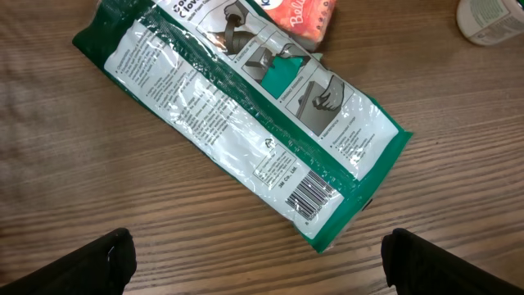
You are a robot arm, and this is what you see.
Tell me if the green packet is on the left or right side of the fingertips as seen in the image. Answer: Right
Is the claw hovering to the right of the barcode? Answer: No
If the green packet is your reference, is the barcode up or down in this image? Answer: Down
